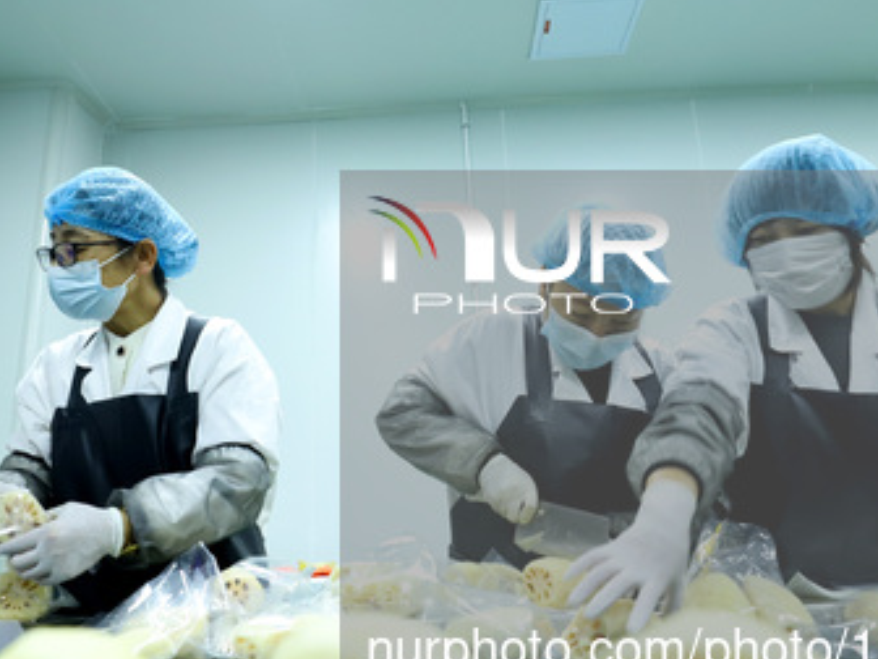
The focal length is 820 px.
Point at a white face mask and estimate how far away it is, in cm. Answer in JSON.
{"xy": [803, 270], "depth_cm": 110.7}
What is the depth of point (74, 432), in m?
1.318
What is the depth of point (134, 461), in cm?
128.8
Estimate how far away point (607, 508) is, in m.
1.183
